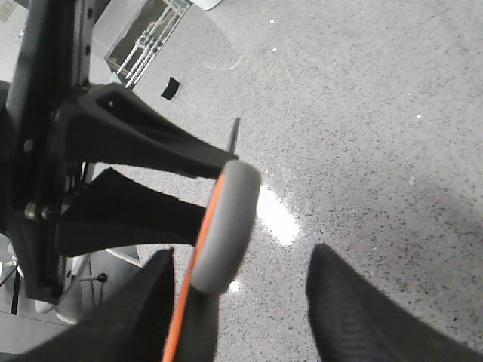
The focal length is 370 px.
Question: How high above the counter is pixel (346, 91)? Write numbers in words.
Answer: zero millimetres

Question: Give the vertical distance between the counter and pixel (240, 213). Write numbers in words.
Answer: two hundred thirty-eight millimetres

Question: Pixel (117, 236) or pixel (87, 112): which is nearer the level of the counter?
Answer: pixel (117, 236)

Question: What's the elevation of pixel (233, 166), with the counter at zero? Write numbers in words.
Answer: two hundred forty millimetres

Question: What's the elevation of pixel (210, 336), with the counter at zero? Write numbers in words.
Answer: two hundred twenty-seven millimetres

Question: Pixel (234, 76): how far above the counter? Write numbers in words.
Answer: zero millimetres

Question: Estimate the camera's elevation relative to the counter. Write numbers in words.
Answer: three hundred millimetres

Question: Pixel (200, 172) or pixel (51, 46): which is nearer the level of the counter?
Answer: pixel (200, 172)

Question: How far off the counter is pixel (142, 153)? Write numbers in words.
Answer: two hundred forty-four millimetres

